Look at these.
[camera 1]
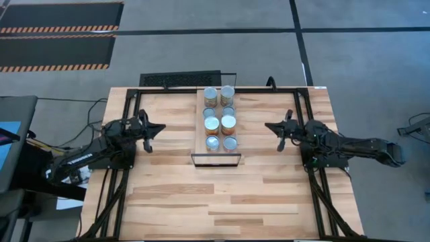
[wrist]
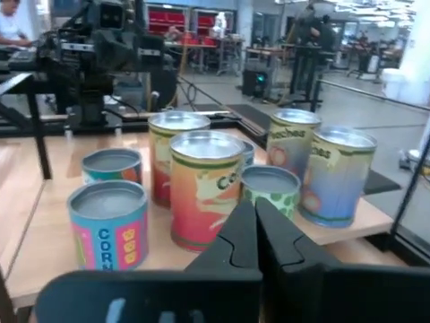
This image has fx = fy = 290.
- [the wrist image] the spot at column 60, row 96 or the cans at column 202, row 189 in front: The cans at column 202, row 189
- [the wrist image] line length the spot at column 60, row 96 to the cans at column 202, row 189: 0.992 m
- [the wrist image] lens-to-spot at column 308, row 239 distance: 0.071 m
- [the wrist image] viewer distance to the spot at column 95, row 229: 0.235 m
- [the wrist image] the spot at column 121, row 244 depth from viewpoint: 0.249 m
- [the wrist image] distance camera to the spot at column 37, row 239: 0.285 m
